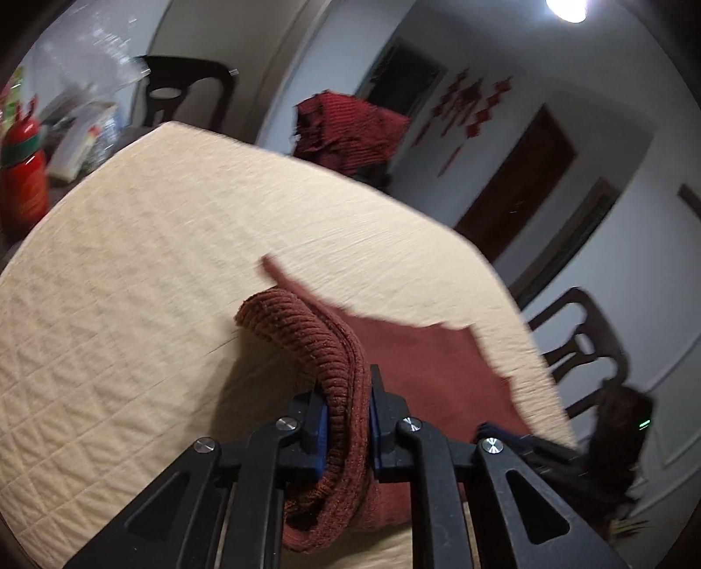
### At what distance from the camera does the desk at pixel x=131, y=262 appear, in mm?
189 millimetres

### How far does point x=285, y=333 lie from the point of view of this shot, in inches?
4.8 inches

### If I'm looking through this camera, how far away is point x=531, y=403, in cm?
33.7 centimetres

